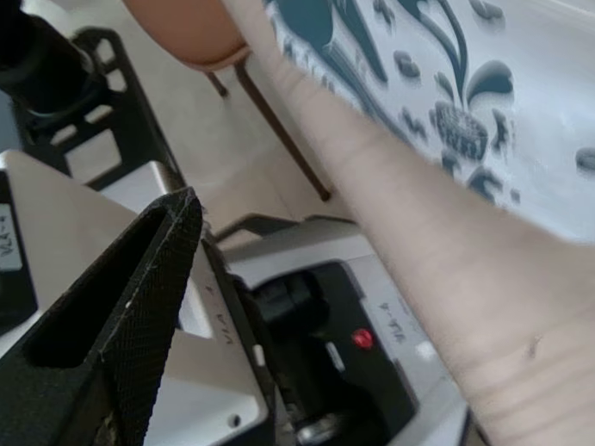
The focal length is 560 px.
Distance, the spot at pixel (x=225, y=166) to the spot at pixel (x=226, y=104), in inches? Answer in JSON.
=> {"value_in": 7.4}
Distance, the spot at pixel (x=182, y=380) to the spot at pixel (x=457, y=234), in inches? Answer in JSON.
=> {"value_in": 8.6}
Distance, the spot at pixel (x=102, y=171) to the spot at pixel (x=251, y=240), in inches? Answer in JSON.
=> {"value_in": 16.6}
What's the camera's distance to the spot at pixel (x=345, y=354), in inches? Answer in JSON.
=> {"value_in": 33.7}
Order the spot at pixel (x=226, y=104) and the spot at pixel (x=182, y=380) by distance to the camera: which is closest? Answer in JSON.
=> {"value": "spot at pixel (x=182, y=380)"}
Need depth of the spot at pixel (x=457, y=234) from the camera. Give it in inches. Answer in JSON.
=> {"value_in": 10.9}
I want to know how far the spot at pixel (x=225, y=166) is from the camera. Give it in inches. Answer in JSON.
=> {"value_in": 57.3}
